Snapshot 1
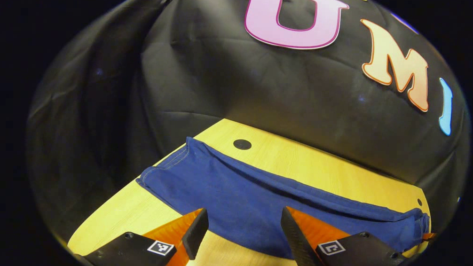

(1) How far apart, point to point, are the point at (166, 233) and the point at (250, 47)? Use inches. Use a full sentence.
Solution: The distance of the point at (166, 233) from the point at (250, 47) is about 15.4in.
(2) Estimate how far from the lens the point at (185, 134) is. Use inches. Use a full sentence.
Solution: The camera is separated from the point at (185, 134) by 21.1in.
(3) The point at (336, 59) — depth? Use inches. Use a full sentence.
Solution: The range from the camera to the point at (336, 59) is 8.9in.
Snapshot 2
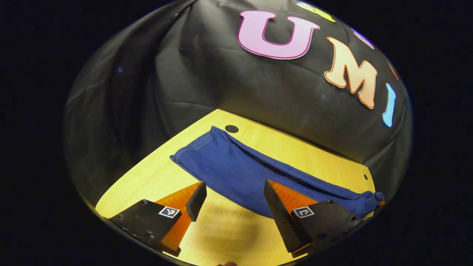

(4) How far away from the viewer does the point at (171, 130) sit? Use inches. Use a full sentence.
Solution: From the lens, the point at (171, 130) is about 21.4in away.
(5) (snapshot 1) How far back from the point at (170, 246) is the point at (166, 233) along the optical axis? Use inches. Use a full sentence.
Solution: Compared with the point at (170, 246), the point at (166, 233) is farther from the lens by 0.8in.
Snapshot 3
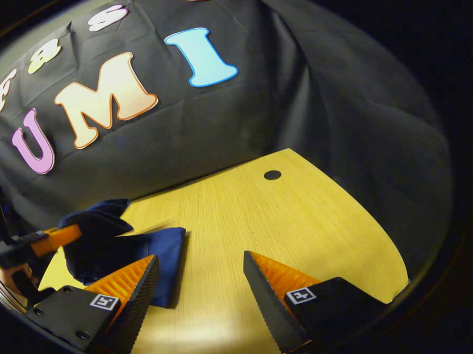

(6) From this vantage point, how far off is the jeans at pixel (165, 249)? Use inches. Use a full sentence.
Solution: From the lens, the jeans at pixel (165, 249) are about 13.9in away.
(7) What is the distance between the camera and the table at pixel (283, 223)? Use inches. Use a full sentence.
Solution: Looking through the camera, the table at pixel (283, 223) is about 15.1in away.
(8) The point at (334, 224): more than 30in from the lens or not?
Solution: nope
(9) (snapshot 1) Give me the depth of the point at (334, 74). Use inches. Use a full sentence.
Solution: The camera sees the point at (334, 74) at a depth of 9.7in.
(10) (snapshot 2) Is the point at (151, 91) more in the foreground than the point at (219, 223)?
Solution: nope
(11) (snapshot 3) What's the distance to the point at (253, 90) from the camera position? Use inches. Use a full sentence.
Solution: The estimated depth of the point at (253, 90) from the camera is 20.8in.
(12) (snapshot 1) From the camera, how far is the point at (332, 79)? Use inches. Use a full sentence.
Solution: The picture puts the point at (332, 79) at a depth of 10.1in.
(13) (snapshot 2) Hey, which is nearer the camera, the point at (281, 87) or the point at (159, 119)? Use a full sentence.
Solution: Of the two, the point at (281, 87) and the point at (159, 119), the one nearest the camera is the point at (281, 87).
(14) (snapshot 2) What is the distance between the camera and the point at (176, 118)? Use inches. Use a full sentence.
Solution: The z-distance from the camera to the point at (176, 118) is 19.9in.
